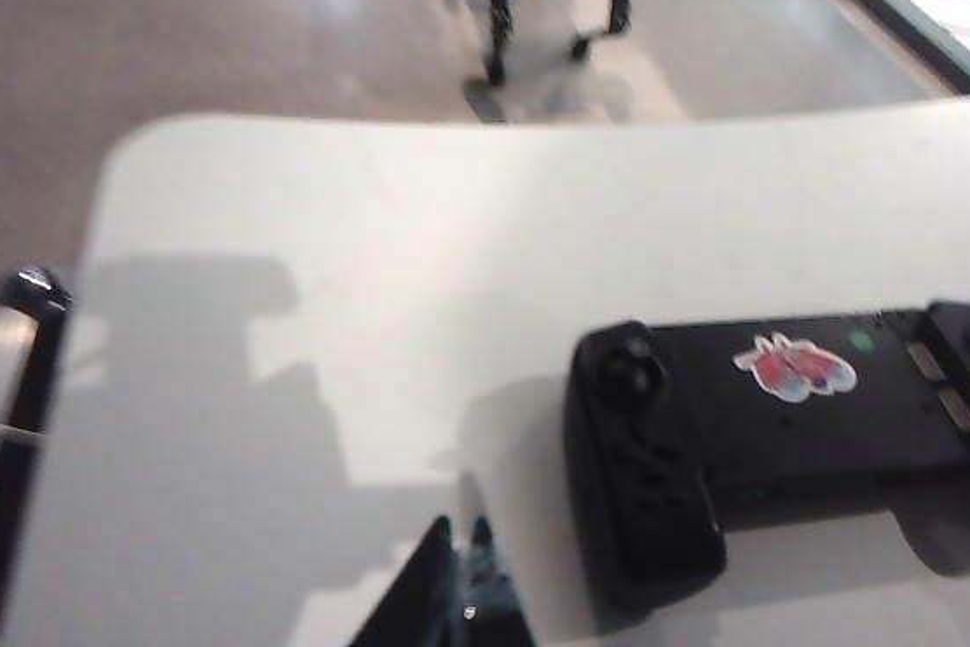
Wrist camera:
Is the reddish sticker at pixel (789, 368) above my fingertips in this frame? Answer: Yes.
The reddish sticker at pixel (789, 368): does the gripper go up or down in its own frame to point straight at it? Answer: In the gripper's frame, the vertical direction toward the reddish sticker at pixel (789, 368) is down.
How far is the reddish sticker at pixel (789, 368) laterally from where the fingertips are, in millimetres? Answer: 117 millimeters to the right to line up with the reddish sticker at pixel (789, 368).
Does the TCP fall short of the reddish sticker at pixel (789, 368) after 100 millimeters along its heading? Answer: Yes
